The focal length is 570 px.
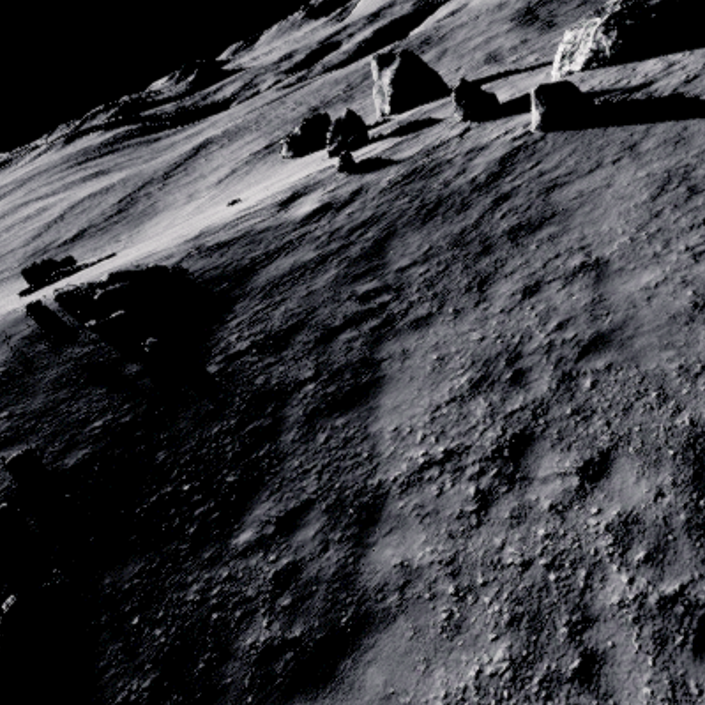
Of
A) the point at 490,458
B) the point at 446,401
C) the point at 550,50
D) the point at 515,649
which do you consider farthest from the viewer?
the point at 550,50

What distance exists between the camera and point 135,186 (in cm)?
6975

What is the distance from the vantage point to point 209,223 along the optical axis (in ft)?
71.0

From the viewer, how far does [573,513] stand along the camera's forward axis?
22.3 ft

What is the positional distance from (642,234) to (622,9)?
15.9 m

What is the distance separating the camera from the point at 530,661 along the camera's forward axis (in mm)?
5857

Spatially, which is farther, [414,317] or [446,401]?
[414,317]

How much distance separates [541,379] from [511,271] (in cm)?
316

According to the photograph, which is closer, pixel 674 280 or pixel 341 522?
pixel 341 522

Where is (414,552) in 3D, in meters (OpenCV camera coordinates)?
(0.77, 2.42, 7.26)

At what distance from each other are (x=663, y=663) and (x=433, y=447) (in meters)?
3.68

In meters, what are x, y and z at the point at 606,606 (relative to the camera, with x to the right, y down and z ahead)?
(2.55, 2.51, 5.94)

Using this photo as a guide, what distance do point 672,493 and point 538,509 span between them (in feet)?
4.86

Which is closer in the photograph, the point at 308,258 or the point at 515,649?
the point at 515,649

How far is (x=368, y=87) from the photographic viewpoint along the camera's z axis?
60.2 m

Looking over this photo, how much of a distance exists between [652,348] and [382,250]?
7.12 meters

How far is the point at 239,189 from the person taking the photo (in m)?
43.6

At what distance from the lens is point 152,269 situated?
16643mm

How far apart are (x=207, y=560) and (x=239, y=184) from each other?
44.1 m

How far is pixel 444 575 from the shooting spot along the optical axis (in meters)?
6.89

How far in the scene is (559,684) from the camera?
562 cm

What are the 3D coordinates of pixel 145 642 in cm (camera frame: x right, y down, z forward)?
(-258, 357, 753)

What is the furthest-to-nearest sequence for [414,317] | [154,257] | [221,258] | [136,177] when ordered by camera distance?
[136,177] → [154,257] → [221,258] → [414,317]
